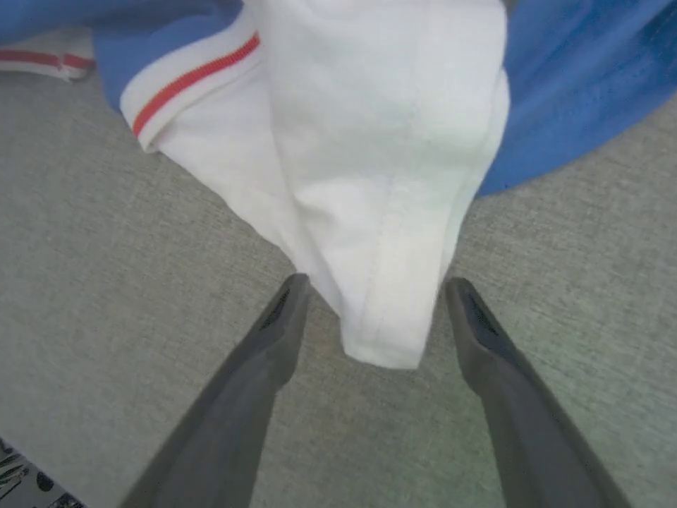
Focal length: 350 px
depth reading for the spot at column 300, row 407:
110 millimeters
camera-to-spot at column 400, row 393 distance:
104 millimeters
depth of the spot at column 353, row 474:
103 millimeters
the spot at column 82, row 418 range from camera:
126 millimeters
